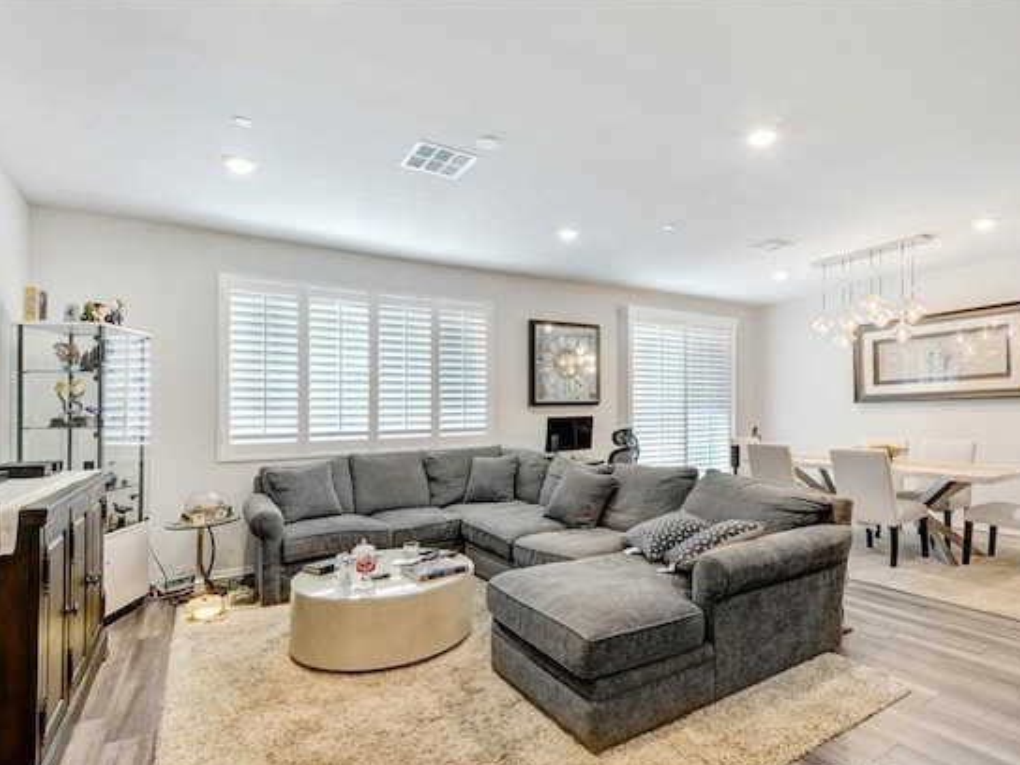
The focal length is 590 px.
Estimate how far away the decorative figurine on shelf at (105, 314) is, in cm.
376.4
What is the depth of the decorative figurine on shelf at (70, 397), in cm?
375.0
